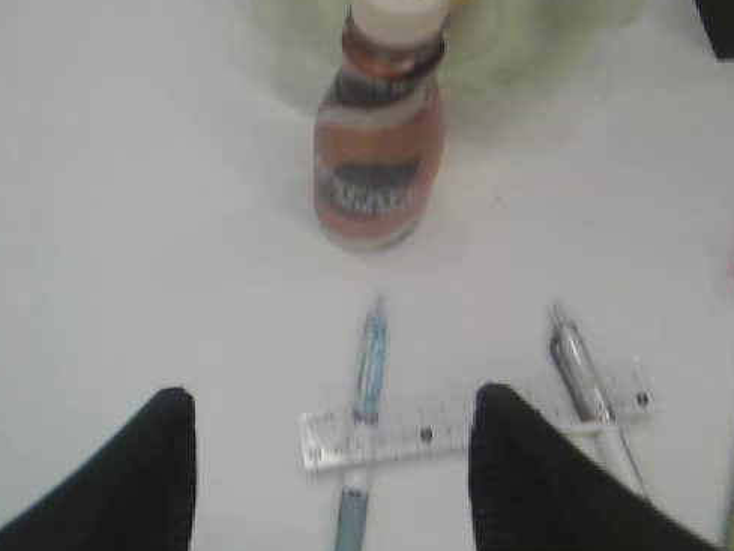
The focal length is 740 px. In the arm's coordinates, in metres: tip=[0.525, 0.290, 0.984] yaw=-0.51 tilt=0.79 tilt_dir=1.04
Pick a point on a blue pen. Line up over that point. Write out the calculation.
Blue pen: at (356, 487)
Where the gripper would land: (311, 527)
Error right in the picture ≈ 0.019 m
Error up in the picture ≈ 0.016 m
Picture right, in the arm's axes = (cos(yaw), sin(yaw)) = (cos(-0.51), sin(-0.51)) = (0.873, -0.488)
Picture up, in the arm's axes = (-sin(yaw), cos(yaw)) = (0.488, 0.873)
Move = error right × picture right + error up × picture up = 0.019 × (0.873, -0.488) + 0.016 × (0.488, 0.873) = (0.024, 0.005) m
Goal = tip + move = (0.525, 0.290) + (0.024, 0.005) = (0.549, 0.295) m
Length of the move = √(0.024² + 0.005²) = 0.025 m
Lined up before the move (within 0.02 m)? 0.025 ≥ 0.02, so no
